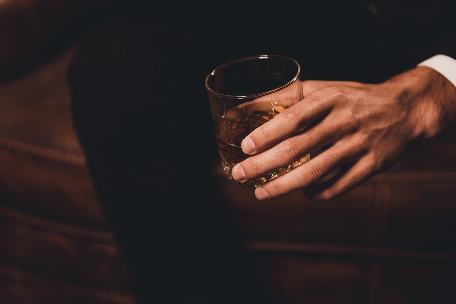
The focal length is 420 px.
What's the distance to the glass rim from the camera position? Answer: Close to 0.321m.
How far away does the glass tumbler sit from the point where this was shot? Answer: Roughly 0.361m.
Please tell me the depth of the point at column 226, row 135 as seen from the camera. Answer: 0.370m, roughly.
